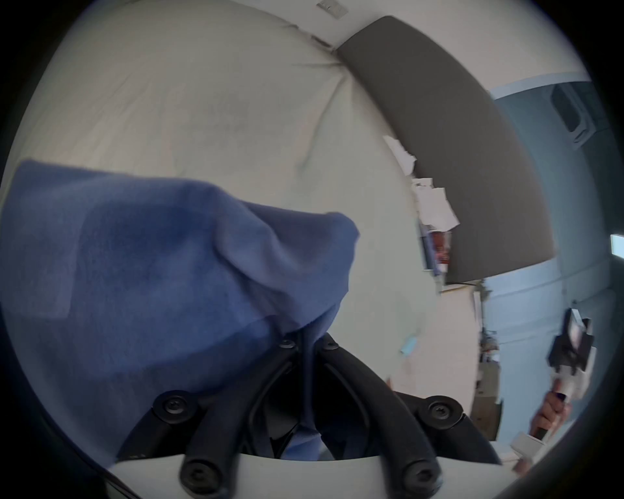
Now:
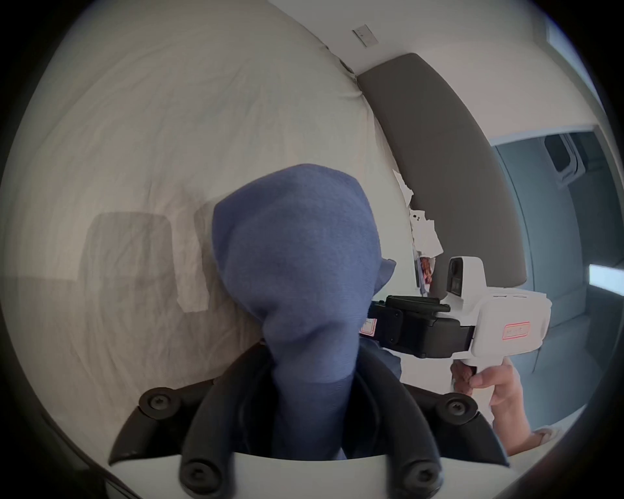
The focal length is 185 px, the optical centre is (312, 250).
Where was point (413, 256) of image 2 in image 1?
[419, 233]
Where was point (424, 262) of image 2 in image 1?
[436, 237]
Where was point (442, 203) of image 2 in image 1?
[450, 166]
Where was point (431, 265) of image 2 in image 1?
[447, 240]
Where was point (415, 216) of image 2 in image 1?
[419, 185]
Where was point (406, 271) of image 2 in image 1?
[407, 251]
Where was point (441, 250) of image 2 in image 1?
[456, 222]
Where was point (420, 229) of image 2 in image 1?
[426, 199]
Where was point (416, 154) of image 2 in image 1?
[412, 116]
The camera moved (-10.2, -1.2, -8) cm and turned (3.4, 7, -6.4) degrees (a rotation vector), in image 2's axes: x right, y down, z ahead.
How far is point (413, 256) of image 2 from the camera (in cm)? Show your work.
In image 1: (419, 233)
Lens distortion: too large to triangulate
Depth by eye ≈ 57.2 cm
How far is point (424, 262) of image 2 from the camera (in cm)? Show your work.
In image 1: (436, 237)
Lens distortion: too large to triangulate
Depth by eye ≈ 66.9 cm
